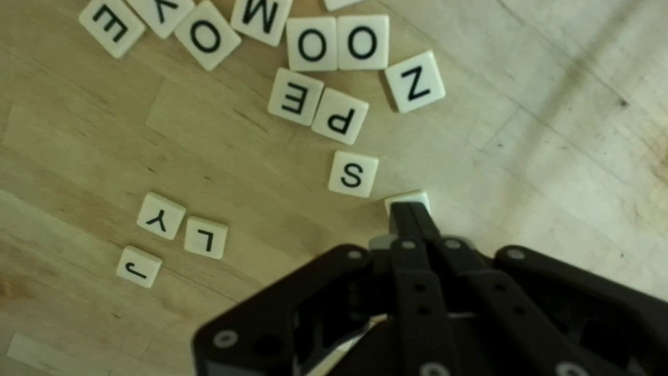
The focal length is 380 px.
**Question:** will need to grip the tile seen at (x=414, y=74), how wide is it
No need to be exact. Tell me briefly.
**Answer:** About 2 cm across.

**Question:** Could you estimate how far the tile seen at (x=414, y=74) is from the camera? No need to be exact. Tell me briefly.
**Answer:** 15 cm, roughly.

